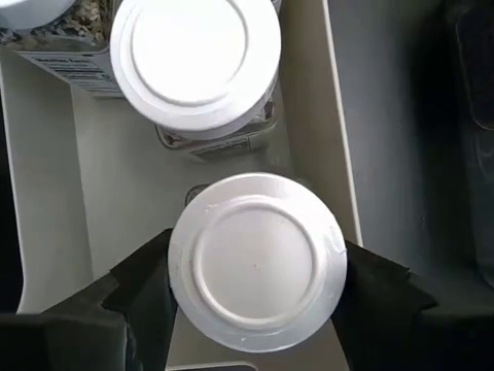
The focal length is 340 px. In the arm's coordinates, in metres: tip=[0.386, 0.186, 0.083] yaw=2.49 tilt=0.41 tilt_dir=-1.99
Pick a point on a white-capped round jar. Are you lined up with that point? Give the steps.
White-capped round jar: pixel (196, 49)
Spot straight below the gripper: (250, 245)
Gap right in the picture ~ -0.014 m
Gap up in the picture ~ 0.052 m
Picture right, in the arm's axes = (cos(yaw), sin(yaw)) = (cos(2.49), sin(2.49)) = (-0.795, 0.606)
Picture up, in the arm's axes = (-sin(yaw), cos(yaw)) = (-0.606, -0.795)
Move = gap right * picture right + gap up * picture up = -0.014 * (-0.795, 0.606) + 0.052 * (-0.606, -0.795) = (-0.020, -0.050) m
Goal = tip + move = (0.386, 0.186) + (-0.020, -0.050) = (0.366, 0.136) m
Length of the move = sqrt((-0.020)**2 + (-0.050)**2) = 0.054 m
Lined up (within 0.02 m)? 0.054 >= 0.02, so no
